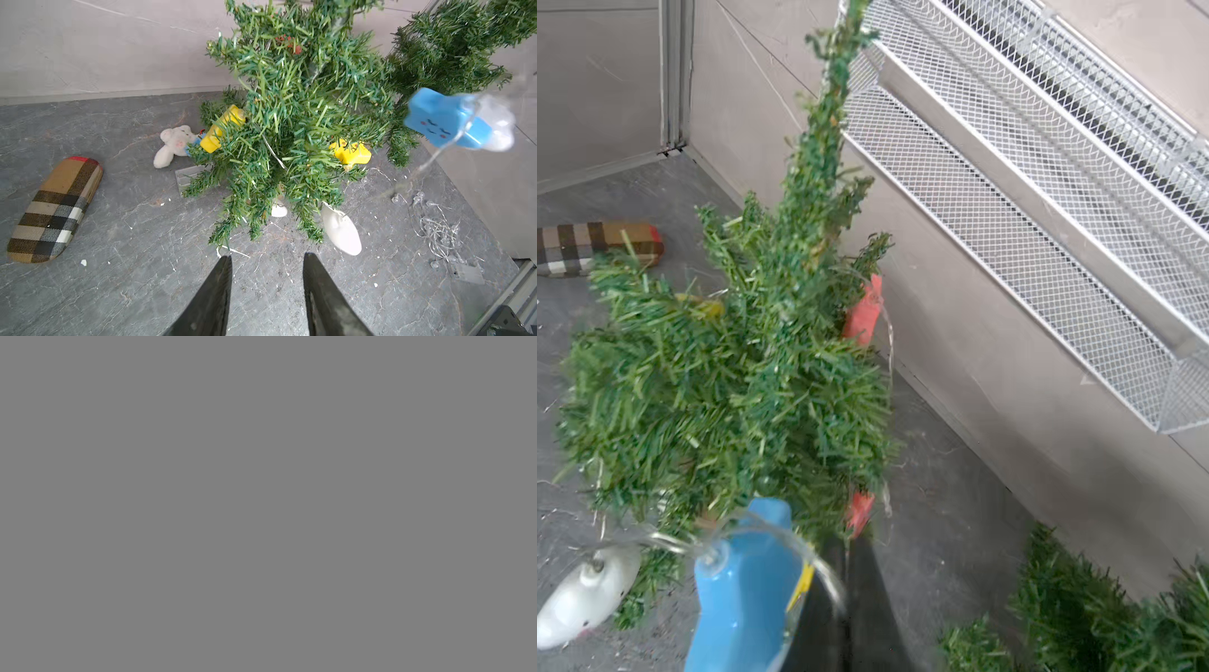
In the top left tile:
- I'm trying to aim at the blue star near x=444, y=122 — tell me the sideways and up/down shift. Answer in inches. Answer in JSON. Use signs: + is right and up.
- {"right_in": 5.5, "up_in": 1.8}
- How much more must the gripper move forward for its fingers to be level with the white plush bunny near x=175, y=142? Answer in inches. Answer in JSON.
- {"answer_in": 11.7}
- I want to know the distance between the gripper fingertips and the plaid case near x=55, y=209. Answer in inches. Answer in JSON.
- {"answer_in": 15.0}
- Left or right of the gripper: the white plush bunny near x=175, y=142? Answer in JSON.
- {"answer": "left"}
